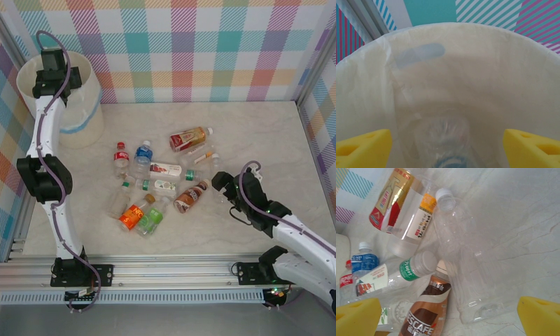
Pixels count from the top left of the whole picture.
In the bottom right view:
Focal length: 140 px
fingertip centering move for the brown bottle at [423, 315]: Left 3.3 centimetres, then down 9.0 centimetres.
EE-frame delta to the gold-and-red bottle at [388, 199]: Left 12.2 centimetres, then up 4.6 centimetres, then forward 23.6 centimetres.
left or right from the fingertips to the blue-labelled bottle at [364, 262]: Left.
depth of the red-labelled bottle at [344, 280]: 38.2 centimetres.
